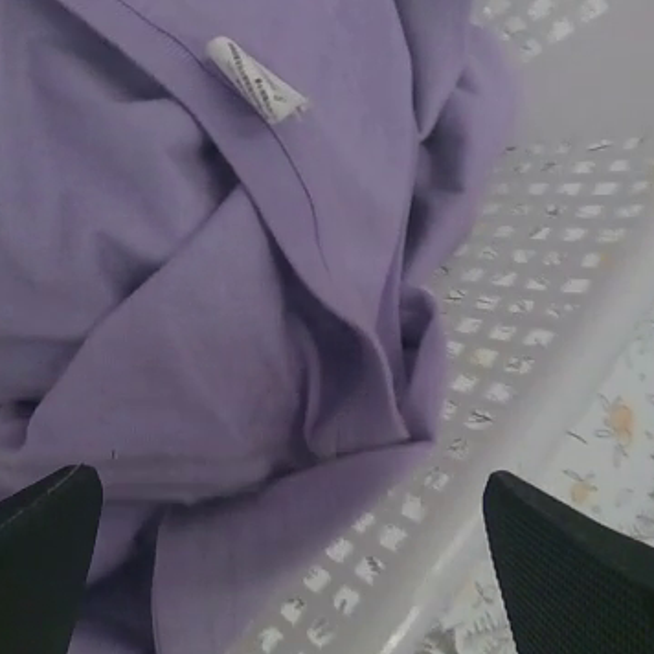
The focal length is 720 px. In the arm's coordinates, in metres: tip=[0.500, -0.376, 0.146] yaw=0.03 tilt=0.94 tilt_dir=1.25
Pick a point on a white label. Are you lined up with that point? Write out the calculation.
White label: pixel (276, 100)
Spot straight below the gripper: (229, 469)
Offset right in the image ≈ 0.012 m
Offset up in the image ≈ 0.094 m
Image right, in the arm's axes = (cos(yaw), sin(yaw)) = (cos(0.03), sin(0.03)) = (1.000, 0.030)
Image up, in the arm's axes = (-sin(yaw), cos(yaw)) = (-0.030, 1.000)
Move = offset right × image right + offset up × image up = 0.012 × (1.000, 0.030) + 0.094 × (-0.030, 1.000) = (0.009, 0.094) m
Target = tip + move = (0.500, -0.376) + (0.009, 0.094) = (0.509, -0.282) m
Distance to move = √(0.009² + 0.094²) = 0.094 m
Lined up (within 0.02 m)? 0.094 ≥ 0.02, so no
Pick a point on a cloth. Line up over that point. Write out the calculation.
Cloth: pixel (22, 250)
Spot straight below the gripper: (229, 469)
Offset right in the image ≈ -0.047 m
Offset up in the image ≈ 0.052 m
Image right, in the arm's axes = (cos(yaw), sin(yaw)) = (cos(0.03), sin(0.03)) = (1.000, 0.030)
Image up, in the arm's axes = (-sin(yaw), cos(yaw)) = (-0.030, 1.000)
Move = offset right × image right + offset up × image up = -0.047 × (1.000, 0.030) + 0.052 × (-0.030, 1.000) = (-0.049, 0.051) m
Target = tip + move = (0.500, -0.376) + (-0.049, 0.051) = (0.451, -0.325) m
Distance to move = √((-0.049)² + 0.051²) = 0.071 m
Lined up to begin with (within 0.02 m)? 0.071 ≥ 0.02, so no
